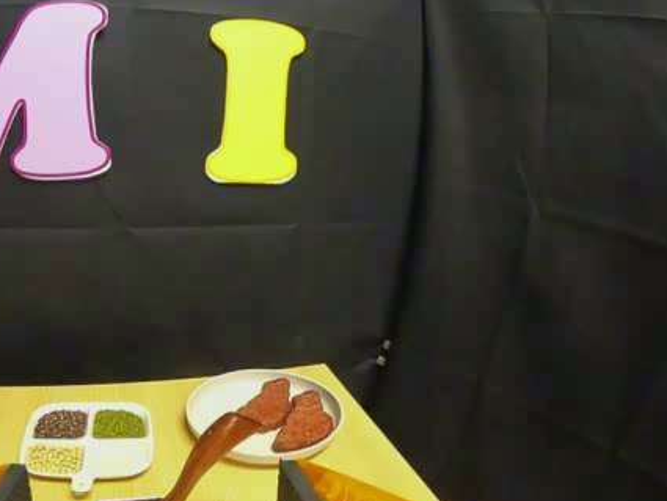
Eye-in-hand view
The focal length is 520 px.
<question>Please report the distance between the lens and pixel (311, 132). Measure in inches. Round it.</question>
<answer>The camera is separated from pixel (311, 132) by 33 inches.</answer>
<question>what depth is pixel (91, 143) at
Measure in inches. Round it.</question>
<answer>Seen from the camera, pixel (91, 143) lies at a depth of 26 inches.</answer>
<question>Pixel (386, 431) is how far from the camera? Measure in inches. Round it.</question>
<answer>In camera coordinates, pixel (386, 431) has a depth of 43 inches.</answer>
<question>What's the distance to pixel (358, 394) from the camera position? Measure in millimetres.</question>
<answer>The distance from the camera to pixel (358, 394) is 1084 millimetres.</answer>
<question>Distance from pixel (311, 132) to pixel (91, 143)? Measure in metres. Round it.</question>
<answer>distance from pixel (91, 143) to pixel (311, 132) is roughly 0.37 metres</answer>
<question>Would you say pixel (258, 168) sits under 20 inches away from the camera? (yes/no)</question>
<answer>No</answer>
